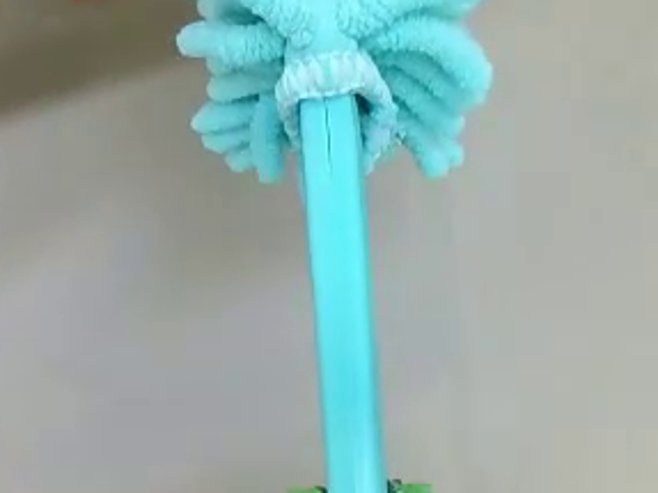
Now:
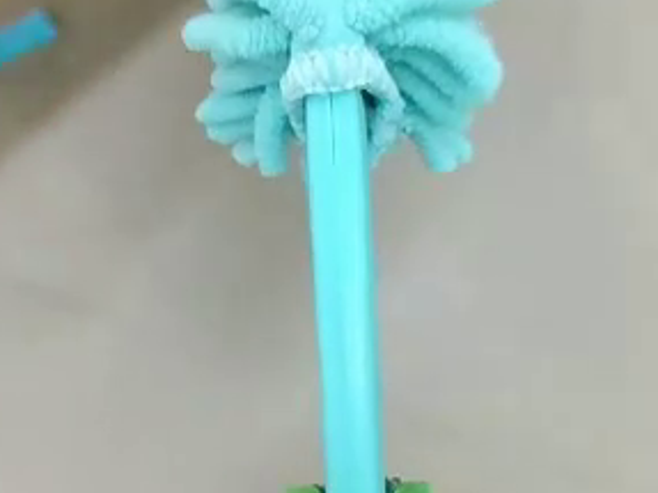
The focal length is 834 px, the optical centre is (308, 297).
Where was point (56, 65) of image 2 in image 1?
out of view
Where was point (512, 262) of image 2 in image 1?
out of view
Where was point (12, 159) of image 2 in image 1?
out of view
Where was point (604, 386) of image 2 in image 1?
out of view
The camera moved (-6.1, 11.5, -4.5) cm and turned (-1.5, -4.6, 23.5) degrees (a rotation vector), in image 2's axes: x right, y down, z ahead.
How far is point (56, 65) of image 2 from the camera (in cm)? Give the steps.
In image 1: out of view, so can't triangulate
Depth by eye ≈ 45.2 cm
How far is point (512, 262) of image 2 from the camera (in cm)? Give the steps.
In image 1: out of view, so can't triangulate
Depth by eye ≈ 44.1 cm
